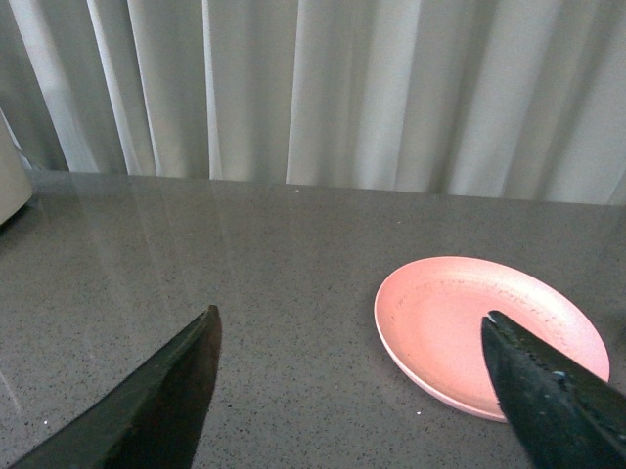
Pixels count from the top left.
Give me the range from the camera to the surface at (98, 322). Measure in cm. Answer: 43.7 cm
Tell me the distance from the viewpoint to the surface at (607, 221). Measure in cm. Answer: 63.8 cm
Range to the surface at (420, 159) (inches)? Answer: 27.9 in
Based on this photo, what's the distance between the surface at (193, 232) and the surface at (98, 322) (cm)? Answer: 21.0 cm
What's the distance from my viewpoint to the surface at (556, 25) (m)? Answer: 0.569 m
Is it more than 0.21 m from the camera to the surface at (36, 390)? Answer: Yep
